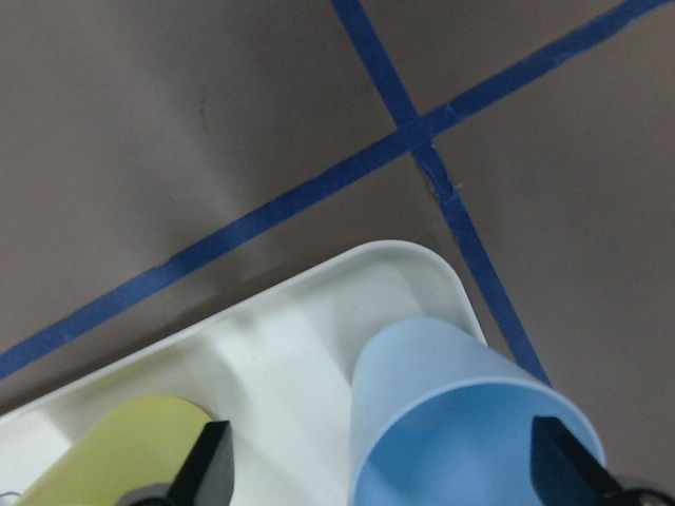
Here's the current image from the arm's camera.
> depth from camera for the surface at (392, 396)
0.153 m or so.
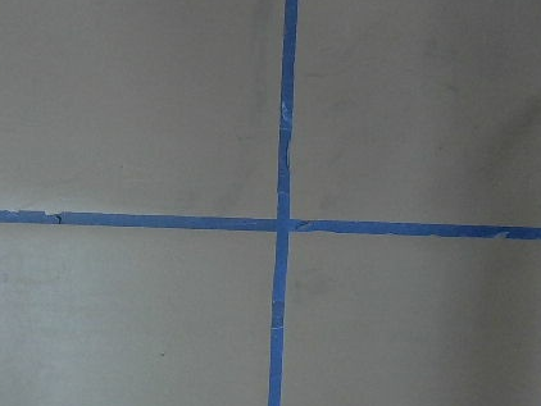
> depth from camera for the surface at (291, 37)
0.477 m or so.
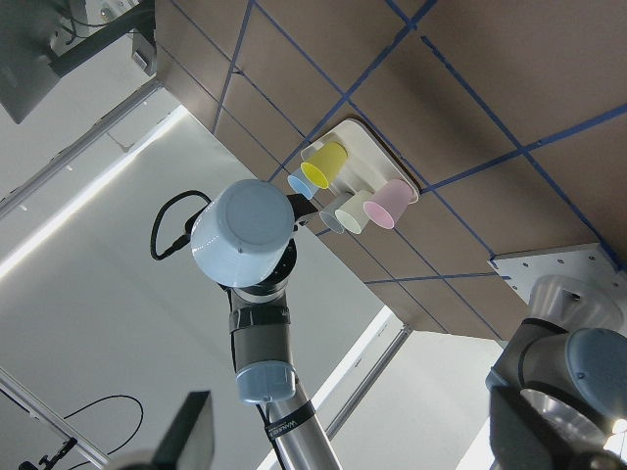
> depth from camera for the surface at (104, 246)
2.361 m or so.
